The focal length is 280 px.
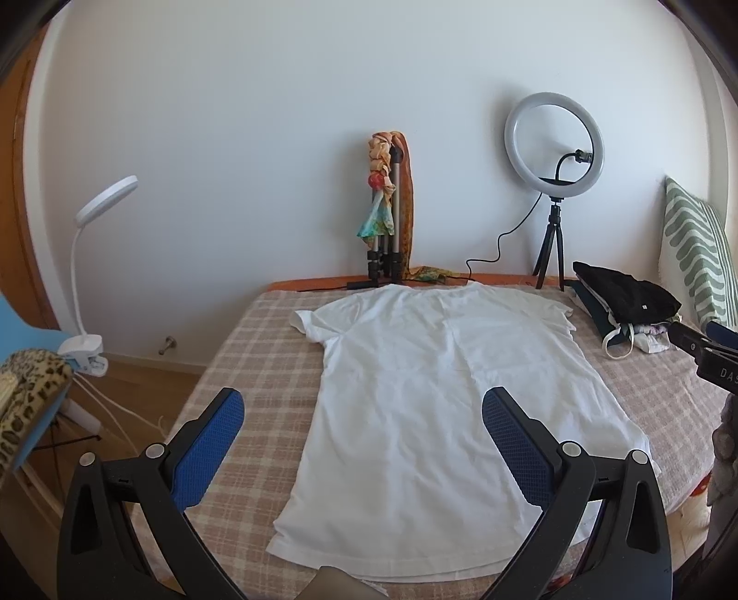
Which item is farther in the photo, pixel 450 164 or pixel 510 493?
pixel 450 164

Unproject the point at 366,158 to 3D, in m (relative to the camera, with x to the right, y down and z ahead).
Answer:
(0.006, -0.321, 0.557)

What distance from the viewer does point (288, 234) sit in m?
0.649

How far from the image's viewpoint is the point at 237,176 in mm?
580

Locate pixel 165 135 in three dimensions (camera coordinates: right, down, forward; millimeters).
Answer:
(-530, -457, 517)

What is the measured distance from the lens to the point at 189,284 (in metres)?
0.723

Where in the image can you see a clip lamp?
(83, 345)

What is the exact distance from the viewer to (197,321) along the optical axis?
784mm

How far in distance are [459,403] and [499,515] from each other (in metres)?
0.148

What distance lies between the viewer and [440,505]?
0.201 meters

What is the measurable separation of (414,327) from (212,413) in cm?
40.0

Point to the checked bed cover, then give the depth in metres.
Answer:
(258, 351), 0.435 metres

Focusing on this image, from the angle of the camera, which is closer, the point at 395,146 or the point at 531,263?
the point at 395,146

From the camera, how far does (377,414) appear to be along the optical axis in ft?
0.997

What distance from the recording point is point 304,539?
0.176 metres

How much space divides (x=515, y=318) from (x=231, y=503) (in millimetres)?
512

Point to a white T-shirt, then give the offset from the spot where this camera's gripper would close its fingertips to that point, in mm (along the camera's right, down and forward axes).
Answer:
[415,393], offset (63, 71, 200)

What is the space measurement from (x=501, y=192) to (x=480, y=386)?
18.74 inches

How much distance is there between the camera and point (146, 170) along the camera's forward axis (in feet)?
1.829

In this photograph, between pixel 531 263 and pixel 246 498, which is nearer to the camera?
pixel 246 498
